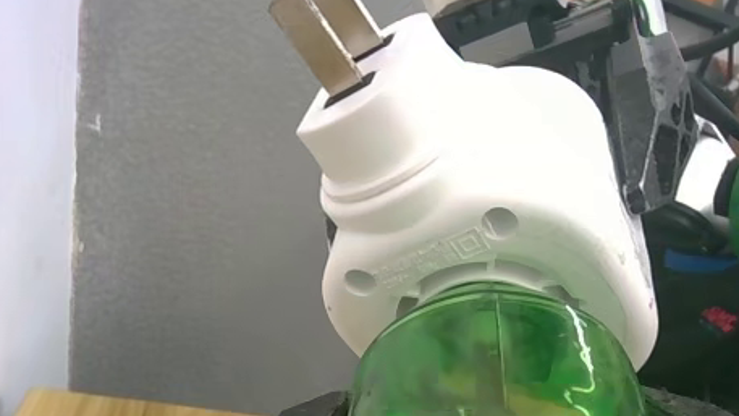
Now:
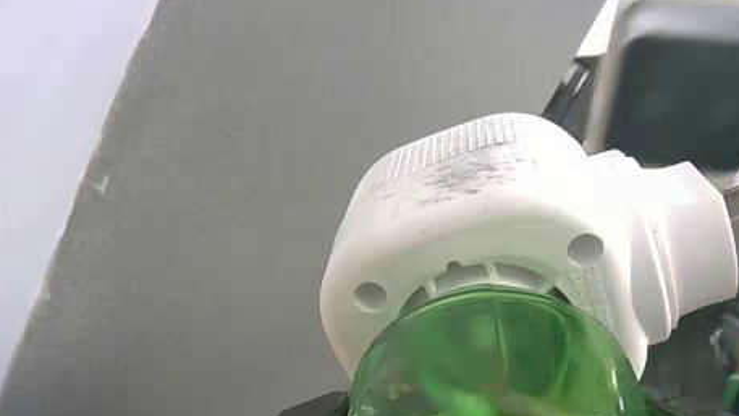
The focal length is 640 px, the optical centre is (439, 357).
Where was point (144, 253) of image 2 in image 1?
[157, 183]
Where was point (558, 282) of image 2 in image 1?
moved
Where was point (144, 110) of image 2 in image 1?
[112, 34]
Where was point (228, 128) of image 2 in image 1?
[200, 32]
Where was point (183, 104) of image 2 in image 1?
[148, 17]
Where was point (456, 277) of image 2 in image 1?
moved
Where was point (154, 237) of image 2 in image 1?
[162, 164]
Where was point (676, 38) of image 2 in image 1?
out of view
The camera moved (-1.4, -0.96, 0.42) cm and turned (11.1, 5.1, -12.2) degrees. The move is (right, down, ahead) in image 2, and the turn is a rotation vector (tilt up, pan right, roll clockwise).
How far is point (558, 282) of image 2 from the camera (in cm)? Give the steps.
In image 1: it moved, so can't triangulate
Depth by eye ≈ 10.0 cm
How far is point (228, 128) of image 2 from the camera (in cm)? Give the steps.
In image 1: (200, 32)
Lens distortion: small
Corrected for the turn = (200, 32) rotated by (-11.1, -5.1, 12.2) degrees = (215, 122)
Disparity in x = 215 − 228 = -13 px
Pixels from centre = 215 − 439 = -224 px
Depth = (focal length × move right − pixels from centre × move ahead) ÷ disparity = (640 × (-1.4) − (-224) × 0.42) ÷ (-13) = (-896 − (-94.08)) ÷ (-13) = -801.92 ÷ (-13) = 61.7 cm
